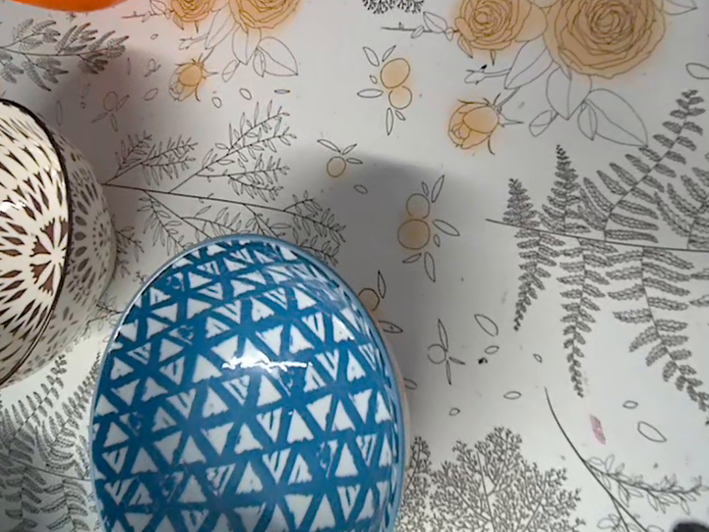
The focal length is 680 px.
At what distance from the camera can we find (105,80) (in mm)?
331

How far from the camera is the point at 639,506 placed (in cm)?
22.4

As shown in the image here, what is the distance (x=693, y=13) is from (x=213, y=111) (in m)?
0.20

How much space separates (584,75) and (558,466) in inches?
4.89

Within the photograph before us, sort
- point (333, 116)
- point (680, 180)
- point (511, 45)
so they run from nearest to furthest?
point (680, 180)
point (511, 45)
point (333, 116)

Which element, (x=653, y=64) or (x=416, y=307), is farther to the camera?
(x=416, y=307)

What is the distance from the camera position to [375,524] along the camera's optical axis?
21.3 centimetres

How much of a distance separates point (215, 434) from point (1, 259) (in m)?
0.14

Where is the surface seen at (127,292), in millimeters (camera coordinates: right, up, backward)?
(-103, -10, -314)

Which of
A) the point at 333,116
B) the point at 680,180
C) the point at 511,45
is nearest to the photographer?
the point at 680,180

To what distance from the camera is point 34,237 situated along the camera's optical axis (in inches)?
12.67

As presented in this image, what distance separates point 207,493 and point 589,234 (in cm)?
16.0

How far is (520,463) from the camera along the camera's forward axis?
239 millimetres

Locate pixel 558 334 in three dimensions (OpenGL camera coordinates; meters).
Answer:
(0.069, -0.020, -0.236)

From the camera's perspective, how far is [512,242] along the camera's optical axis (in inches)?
9.62

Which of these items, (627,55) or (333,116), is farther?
(333,116)

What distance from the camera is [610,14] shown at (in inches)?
9.25

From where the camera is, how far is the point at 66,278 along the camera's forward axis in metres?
0.25

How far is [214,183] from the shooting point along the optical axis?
0.30 metres

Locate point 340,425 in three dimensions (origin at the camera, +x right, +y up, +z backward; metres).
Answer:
(-0.005, -0.052, -0.255)

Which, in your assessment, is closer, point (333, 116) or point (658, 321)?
point (658, 321)

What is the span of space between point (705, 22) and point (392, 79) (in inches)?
4.41

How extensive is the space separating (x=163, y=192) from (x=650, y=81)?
0.21m
